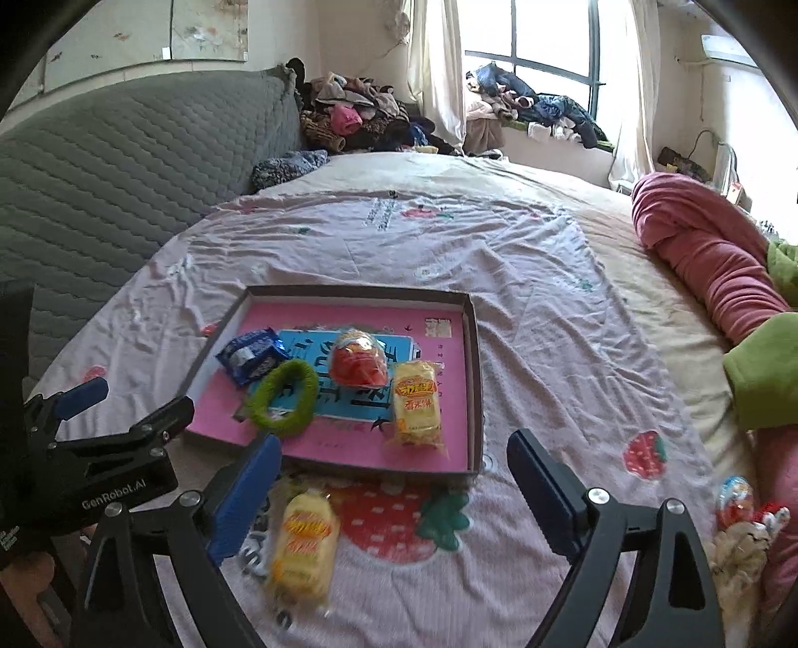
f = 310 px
> Which half of a mirrored copy of this photo contains the blue cookie packet at (252, 355), left or right?
right
> If the wrist camera were aimed at the yellow snack packet at (417, 406), which way should it pan to aim at the blue cookie packet at (252, 355), right or left?
left
